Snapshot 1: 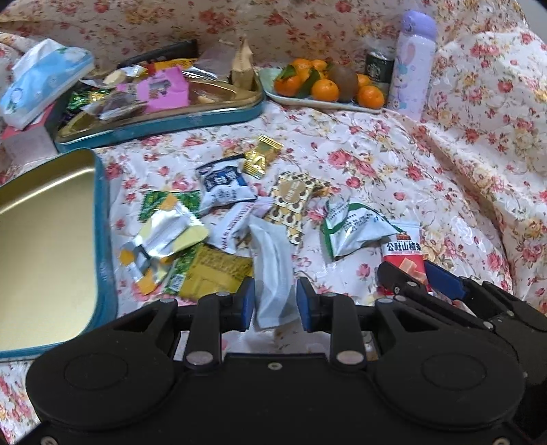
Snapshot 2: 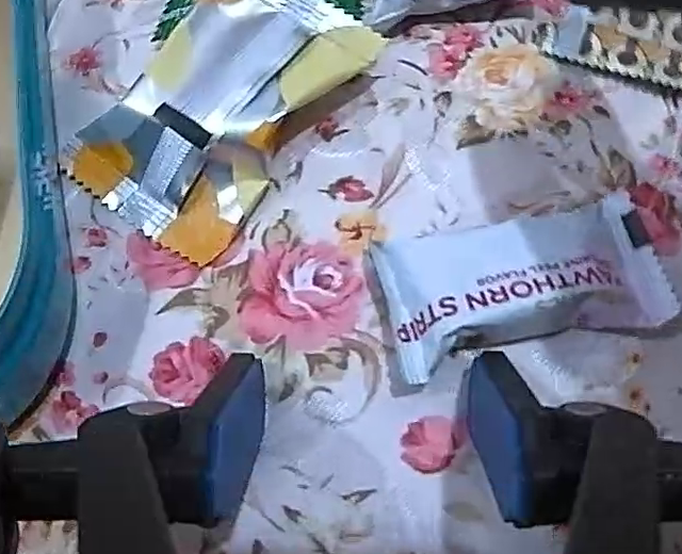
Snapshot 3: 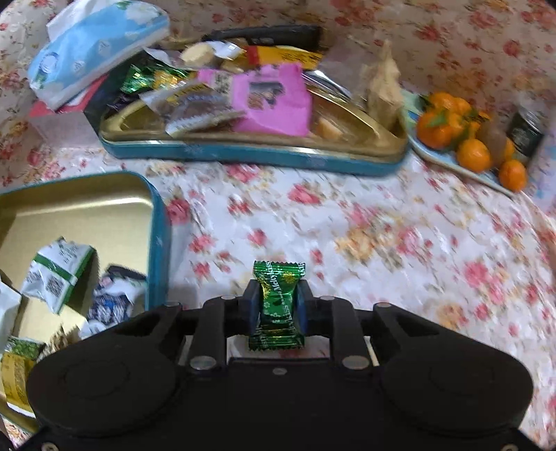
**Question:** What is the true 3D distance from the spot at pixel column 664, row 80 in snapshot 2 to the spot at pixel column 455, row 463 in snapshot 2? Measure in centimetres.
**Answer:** 11.9

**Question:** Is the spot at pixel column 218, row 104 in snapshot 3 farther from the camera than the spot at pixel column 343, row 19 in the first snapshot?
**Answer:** Nope.

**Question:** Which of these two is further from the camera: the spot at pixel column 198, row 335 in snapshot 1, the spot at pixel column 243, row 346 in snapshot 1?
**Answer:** spot at pixel column 243, row 346 in snapshot 1

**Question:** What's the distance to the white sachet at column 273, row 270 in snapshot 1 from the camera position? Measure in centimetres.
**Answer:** 17.3

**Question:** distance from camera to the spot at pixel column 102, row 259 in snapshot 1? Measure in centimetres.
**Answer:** 16.1

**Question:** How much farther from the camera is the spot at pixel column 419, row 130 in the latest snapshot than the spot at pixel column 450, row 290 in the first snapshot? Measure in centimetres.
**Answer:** 5.9

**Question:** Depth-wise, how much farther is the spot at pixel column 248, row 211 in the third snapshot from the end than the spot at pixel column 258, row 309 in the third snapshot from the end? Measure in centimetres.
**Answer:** 5.3

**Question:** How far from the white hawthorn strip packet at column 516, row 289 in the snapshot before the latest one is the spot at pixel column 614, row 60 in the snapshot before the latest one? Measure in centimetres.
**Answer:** 8.4

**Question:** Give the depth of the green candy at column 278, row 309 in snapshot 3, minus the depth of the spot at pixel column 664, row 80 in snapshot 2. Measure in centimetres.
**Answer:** -6.0

